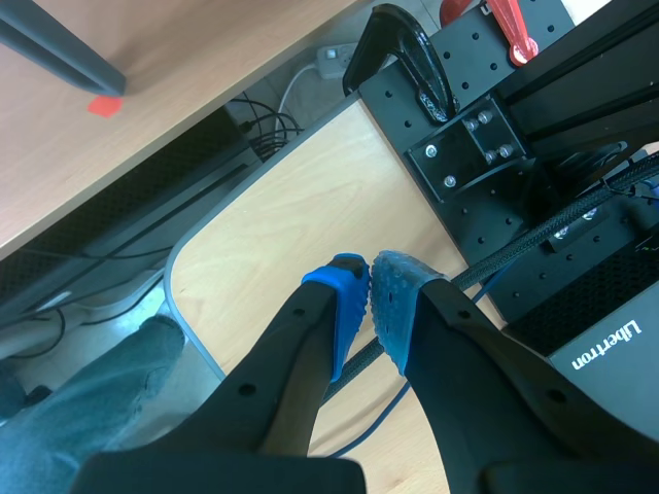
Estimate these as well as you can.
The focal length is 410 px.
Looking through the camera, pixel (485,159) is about 0.337 m away.
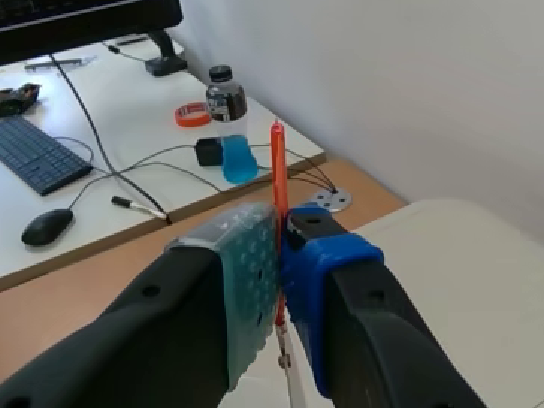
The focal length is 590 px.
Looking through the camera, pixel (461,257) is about 0.594 m away.
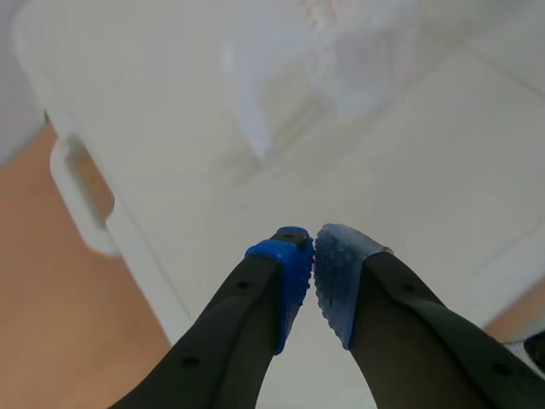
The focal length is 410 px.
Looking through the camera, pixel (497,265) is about 0.218 m away.
